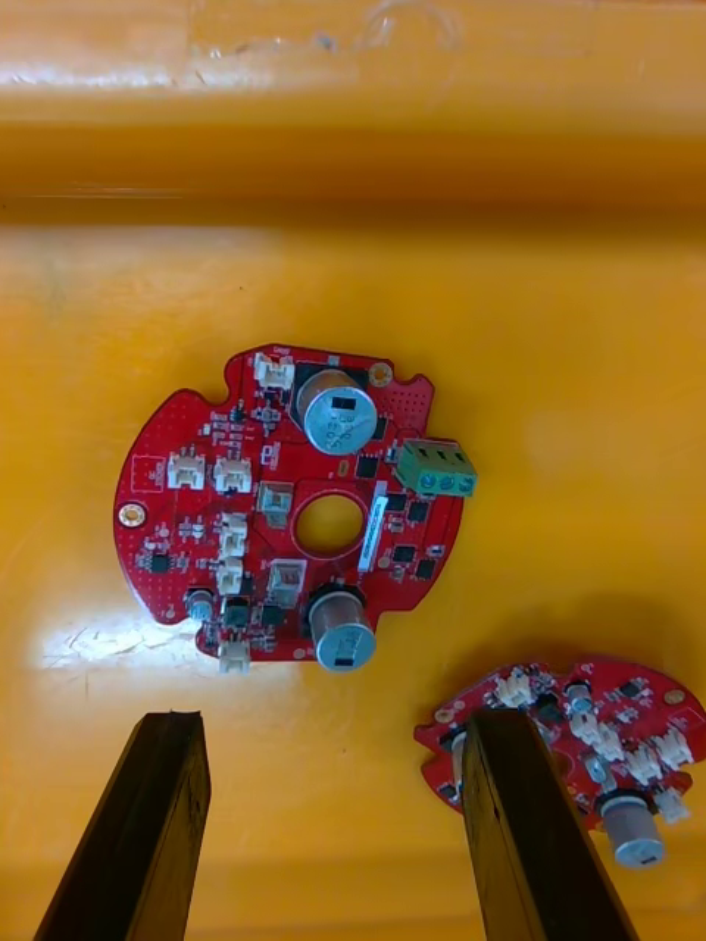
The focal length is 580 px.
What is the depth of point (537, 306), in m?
0.143
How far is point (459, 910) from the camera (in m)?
0.229
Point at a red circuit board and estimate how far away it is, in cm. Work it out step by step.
Position in the image: (187, 531)
Edge pixels: (117, 487), (460, 522)
Apparent span = sqrt((460 - 117)^2 + (522 - 487)^2) = 345 px
True span: about 9.1 cm
Distance from the camera = focal length * true span / apparent span = 580 * 9.1 / 345 = 15.3 cm
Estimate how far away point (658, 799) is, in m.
0.193
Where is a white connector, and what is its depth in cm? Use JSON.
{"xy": [180, 468], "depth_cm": 13.3}
